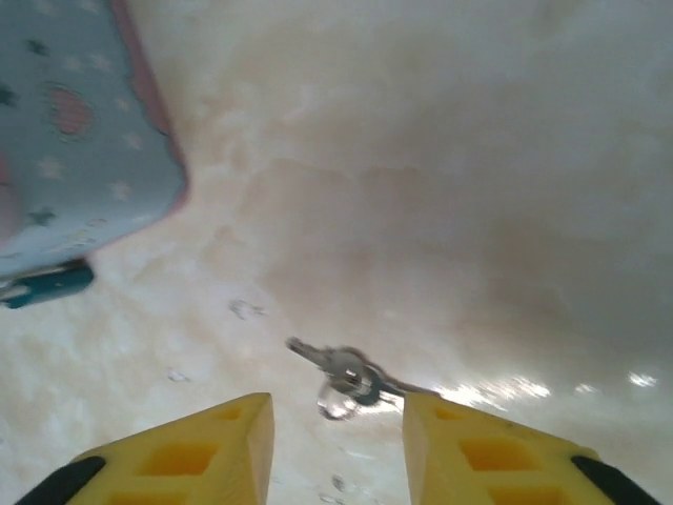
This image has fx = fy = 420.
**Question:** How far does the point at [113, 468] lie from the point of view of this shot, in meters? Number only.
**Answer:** 0.062

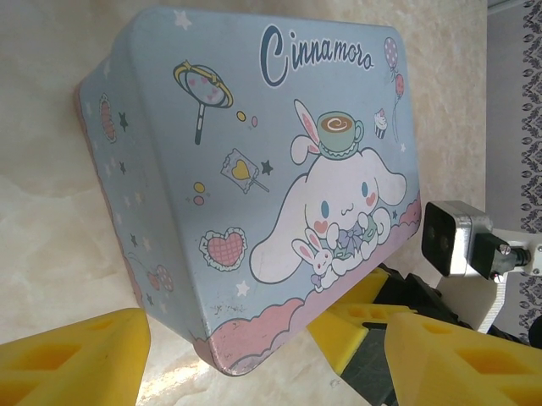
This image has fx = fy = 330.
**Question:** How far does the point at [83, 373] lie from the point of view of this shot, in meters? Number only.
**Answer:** 0.060

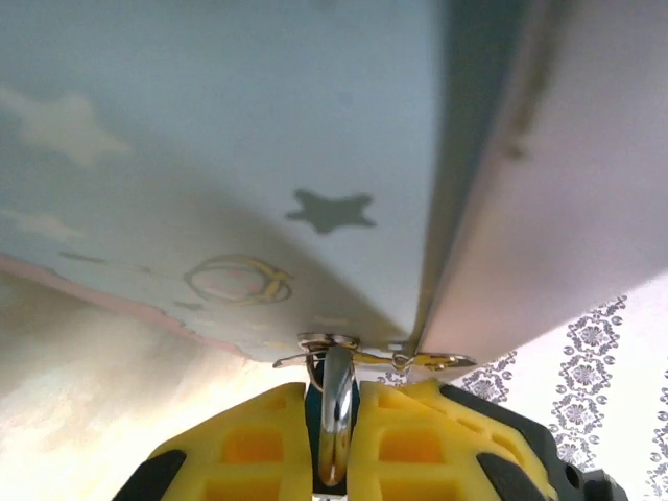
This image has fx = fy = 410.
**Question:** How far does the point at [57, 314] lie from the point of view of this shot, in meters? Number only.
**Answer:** 0.096

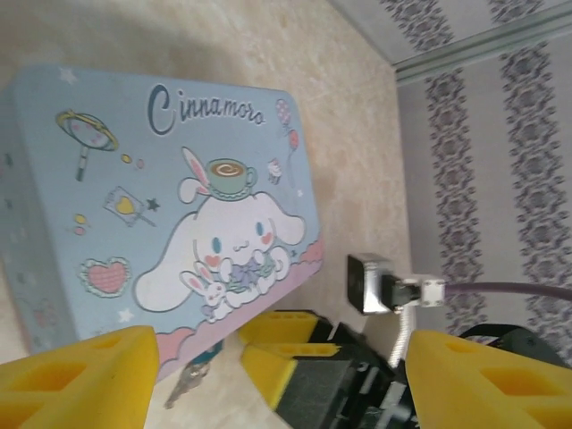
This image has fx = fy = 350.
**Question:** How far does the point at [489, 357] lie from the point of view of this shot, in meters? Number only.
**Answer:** 0.075

